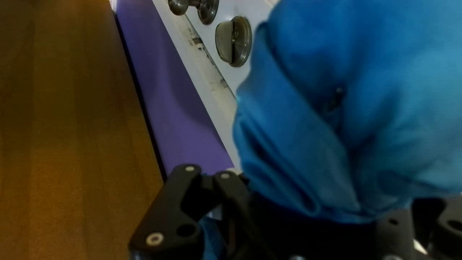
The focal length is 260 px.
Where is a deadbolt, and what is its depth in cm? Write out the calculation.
Location: (233, 31)
Edge pixels: (232, 19), (235, 66)
Apparent span = sqrt((235 - 232)**2 + (66 - 19)**2) = 47 px
True span ~ 5.9 cm
Distance from the camera = focal length * true span / apparent span = 260 * 5.9 / 47 = 32.6 cm
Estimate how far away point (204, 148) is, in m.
0.46
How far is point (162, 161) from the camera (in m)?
0.70
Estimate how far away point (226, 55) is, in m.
0.34
